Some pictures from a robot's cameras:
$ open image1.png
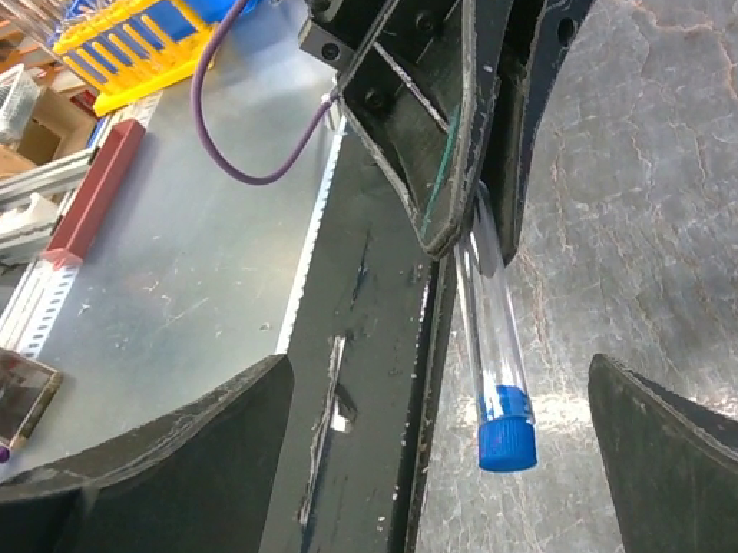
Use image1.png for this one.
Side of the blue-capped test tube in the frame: right.
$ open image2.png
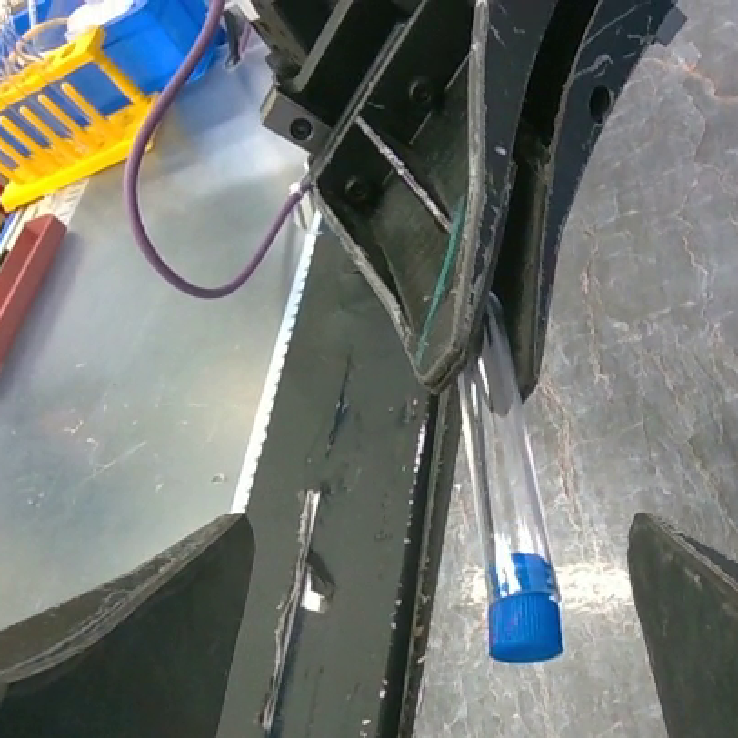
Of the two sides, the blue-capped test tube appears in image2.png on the right.
